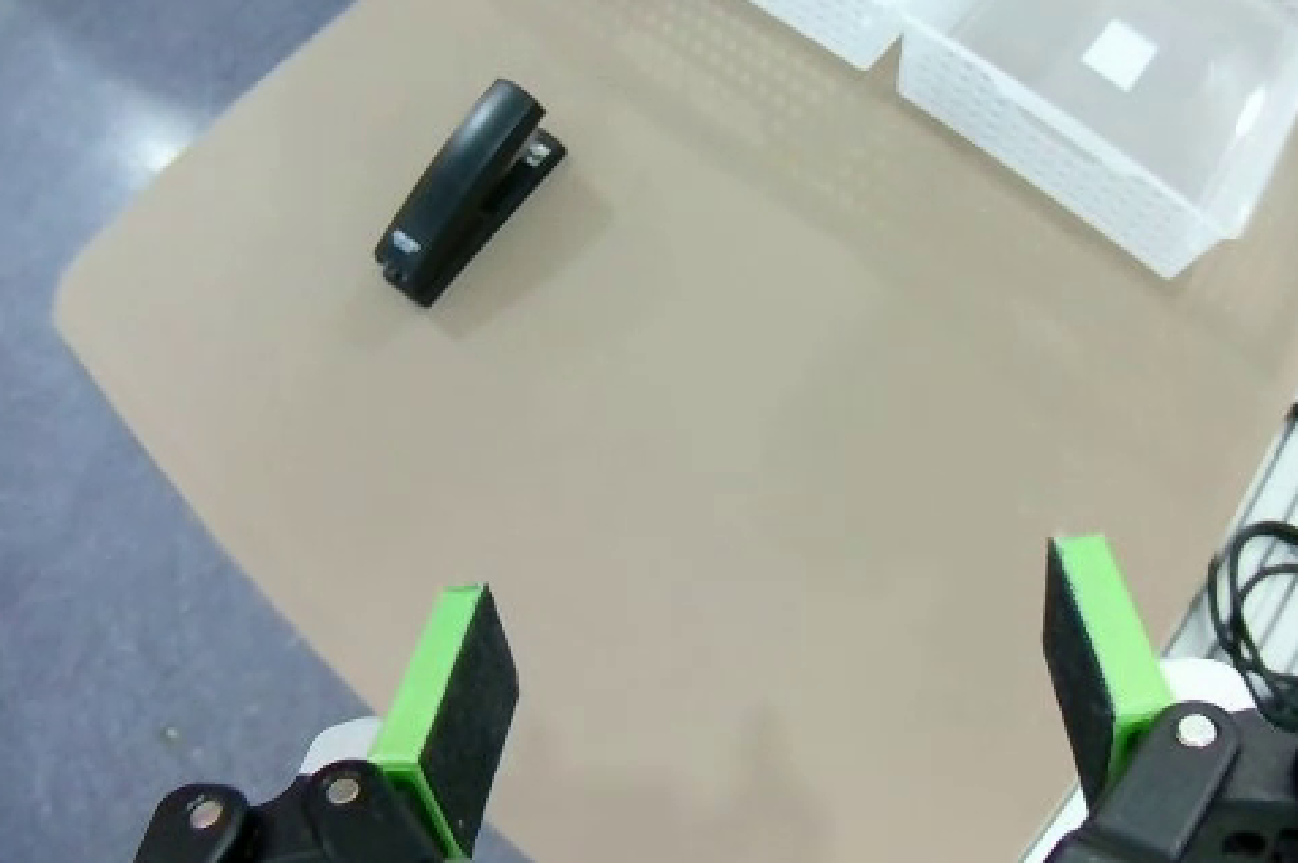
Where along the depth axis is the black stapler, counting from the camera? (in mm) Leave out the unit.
487
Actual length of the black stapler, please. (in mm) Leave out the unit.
117
